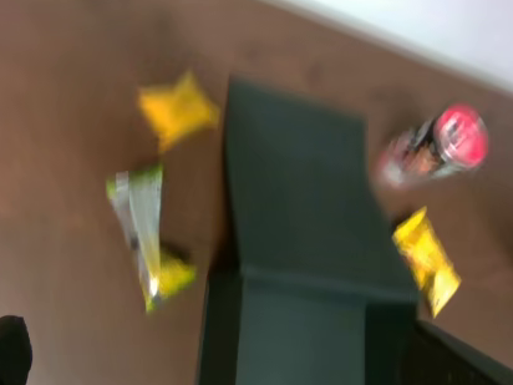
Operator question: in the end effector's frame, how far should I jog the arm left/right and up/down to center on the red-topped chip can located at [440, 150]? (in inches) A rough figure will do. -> Right 10 in / down 3 in
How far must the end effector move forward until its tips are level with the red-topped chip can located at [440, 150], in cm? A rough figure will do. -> 36 cm
